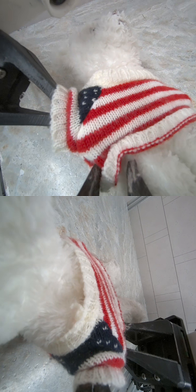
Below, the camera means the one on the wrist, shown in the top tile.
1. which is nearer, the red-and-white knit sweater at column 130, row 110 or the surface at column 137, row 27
The red-and-white knit sweater at column 130, row 110.
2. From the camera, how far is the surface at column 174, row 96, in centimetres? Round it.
11 centimetres.
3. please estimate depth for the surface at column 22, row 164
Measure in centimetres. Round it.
18 centimetres.
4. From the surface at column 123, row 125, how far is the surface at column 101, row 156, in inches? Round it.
1 inch.
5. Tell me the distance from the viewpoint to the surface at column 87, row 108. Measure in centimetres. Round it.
9 centimetres.
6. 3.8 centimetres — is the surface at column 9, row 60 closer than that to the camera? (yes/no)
No.
